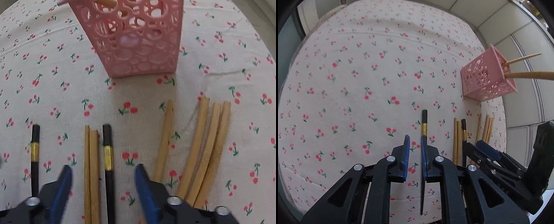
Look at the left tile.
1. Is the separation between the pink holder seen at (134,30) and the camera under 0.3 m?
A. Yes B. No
A. Yes
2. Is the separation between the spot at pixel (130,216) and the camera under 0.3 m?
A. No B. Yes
B. Yes
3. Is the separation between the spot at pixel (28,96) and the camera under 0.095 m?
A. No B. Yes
A. No
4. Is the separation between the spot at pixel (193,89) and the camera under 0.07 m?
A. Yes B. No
B. No
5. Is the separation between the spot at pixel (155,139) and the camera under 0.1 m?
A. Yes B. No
B. No
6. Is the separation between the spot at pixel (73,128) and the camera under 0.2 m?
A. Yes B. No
A. Yes
